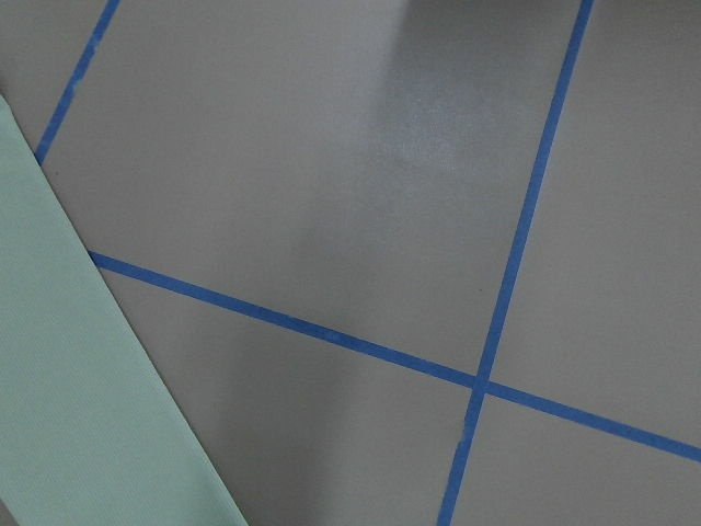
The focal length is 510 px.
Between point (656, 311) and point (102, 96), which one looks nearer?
point (656, 311)

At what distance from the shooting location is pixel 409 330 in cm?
39.8

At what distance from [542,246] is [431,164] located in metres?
0.112

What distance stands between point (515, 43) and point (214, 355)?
367mm

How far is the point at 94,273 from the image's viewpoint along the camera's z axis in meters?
0.404

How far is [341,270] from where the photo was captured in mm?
406

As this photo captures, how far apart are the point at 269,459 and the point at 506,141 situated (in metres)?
0.318

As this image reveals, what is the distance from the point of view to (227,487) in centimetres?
37.6

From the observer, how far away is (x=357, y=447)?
0.382 metres

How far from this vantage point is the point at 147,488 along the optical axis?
375 millimetres

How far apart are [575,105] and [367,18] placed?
7.71 inches

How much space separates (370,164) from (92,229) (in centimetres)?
23.3

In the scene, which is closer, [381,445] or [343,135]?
[381,445]

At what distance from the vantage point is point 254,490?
376mm

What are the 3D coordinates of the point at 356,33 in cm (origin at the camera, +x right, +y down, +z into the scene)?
(0.4, -20.0, 44.4)

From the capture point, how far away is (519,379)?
392mm

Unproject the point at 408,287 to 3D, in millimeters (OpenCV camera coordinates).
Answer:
(45, 21, 404)

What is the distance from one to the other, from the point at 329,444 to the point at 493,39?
14.41 inches

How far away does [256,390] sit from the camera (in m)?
0.389

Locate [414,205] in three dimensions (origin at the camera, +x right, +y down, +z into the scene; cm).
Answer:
(5.2, -4.6, 41.6)
